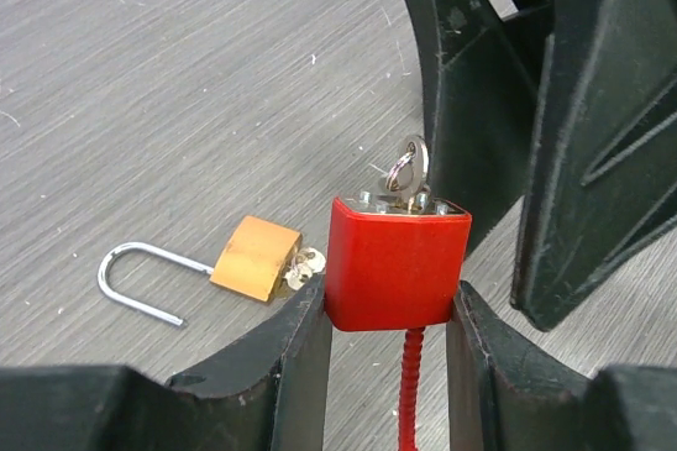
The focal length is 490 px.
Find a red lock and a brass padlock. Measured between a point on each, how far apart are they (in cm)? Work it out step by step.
Red lock: at (395, 256), depth ≈ 11.3 cm
Brass padlock: at (261, 247), depth ≈ 34.2 cm
Offset across the image ≈ 9.3 cm
Depth offset = 34.2 - 11.3 = 22.9 cm
Total distance = sqrt(offset across the image^2 + depth offset^2) = sqrt(9.3^2 + 22.9^2) = 24.7 cm
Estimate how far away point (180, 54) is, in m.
0.447
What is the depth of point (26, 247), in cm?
35.2
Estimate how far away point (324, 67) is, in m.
0.447
